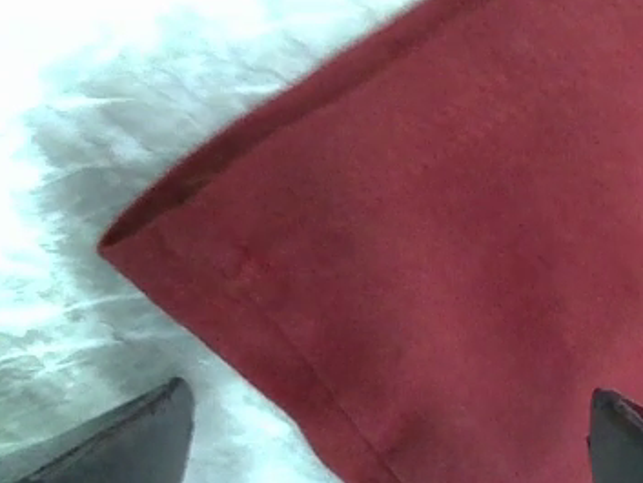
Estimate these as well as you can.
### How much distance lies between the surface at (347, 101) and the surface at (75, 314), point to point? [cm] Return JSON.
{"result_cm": 6.6}

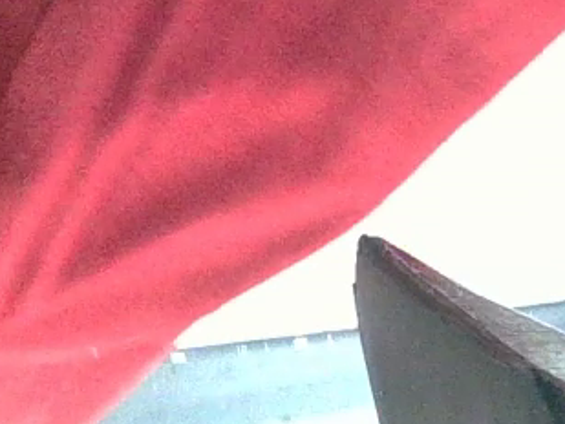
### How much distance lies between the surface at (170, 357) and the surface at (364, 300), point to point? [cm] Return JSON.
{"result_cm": 13.7}

